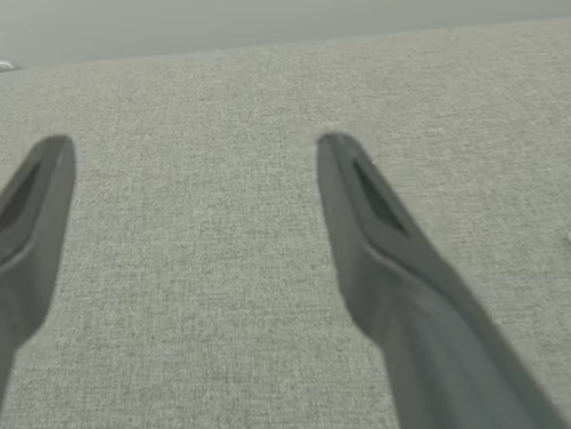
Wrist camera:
How long would a straight line from the point at [139, 253] to the point at [491, 390] be? (in centimetres)

21.5 cm.

How far back from the lens is the point at [565, 284]? (in centimetres)

25.0 cm.

Estimate the true distance between the point at [214, 264] and the point at [550, 196]. (in centimetres)

14.6 cm.

